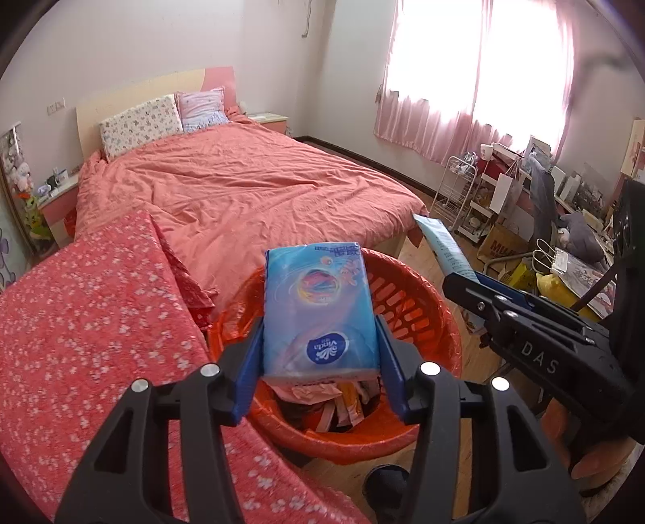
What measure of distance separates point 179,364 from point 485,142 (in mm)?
2262

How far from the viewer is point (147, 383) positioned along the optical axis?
0.200 ft

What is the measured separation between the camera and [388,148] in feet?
7.500

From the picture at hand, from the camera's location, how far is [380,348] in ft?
0.325

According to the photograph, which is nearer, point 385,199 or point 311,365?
point 311,365

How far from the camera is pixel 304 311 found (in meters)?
0.110

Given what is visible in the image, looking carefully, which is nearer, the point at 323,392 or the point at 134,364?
the point at 134,364

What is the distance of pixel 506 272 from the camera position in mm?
1383

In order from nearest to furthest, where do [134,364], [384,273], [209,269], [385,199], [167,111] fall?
1. [134,364]
2. [384,273]
3. [209,269]
4. [385,199]
5. [167,111]

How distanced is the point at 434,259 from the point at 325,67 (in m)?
2.442

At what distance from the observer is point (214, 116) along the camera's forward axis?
1666mm

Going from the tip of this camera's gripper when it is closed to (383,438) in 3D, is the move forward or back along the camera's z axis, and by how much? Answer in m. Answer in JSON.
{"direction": "forward", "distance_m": 0.052}

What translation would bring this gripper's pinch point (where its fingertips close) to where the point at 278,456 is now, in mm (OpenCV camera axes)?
(-34, 121, 24)

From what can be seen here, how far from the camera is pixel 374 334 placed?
10.5 centimetres

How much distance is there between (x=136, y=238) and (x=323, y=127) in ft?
9.428

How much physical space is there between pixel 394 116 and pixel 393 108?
0.091m

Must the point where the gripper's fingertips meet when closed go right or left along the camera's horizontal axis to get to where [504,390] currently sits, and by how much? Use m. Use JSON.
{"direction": "right", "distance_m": 0.062}

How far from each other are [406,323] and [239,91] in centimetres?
256.3

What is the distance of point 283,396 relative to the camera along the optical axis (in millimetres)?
346

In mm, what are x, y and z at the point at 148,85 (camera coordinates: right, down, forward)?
(-1368, -1423, 1220)

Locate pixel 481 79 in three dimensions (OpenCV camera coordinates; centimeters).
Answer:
(127.9, -145.8, 122.9)

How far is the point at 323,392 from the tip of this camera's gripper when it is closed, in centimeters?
29.5

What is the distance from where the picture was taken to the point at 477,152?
1.484 metres

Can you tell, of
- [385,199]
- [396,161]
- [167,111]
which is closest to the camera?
[385,199]

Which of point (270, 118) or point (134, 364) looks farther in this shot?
point (270, 118)

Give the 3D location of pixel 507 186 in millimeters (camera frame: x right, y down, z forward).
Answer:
(1211, -503, 1214)

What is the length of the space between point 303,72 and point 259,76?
1.977ft
